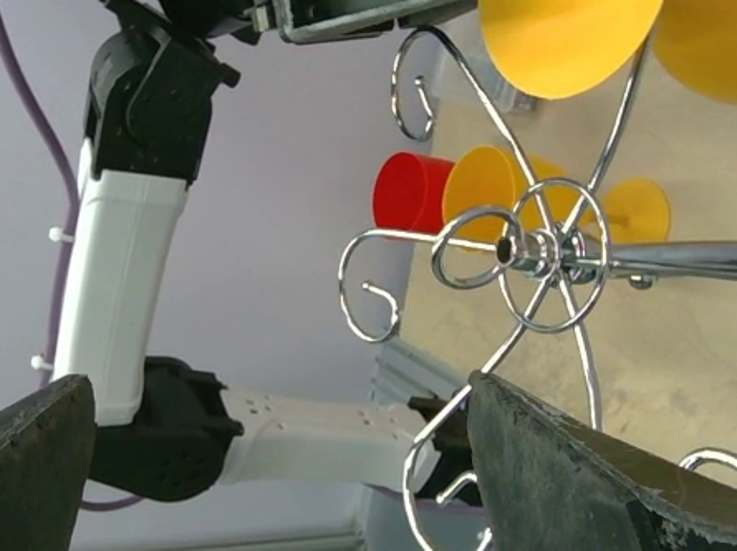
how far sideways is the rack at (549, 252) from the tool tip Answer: right by 9.4 cm
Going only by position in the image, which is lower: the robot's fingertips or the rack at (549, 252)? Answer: the robot's fingertips
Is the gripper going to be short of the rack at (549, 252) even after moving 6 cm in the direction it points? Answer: yep
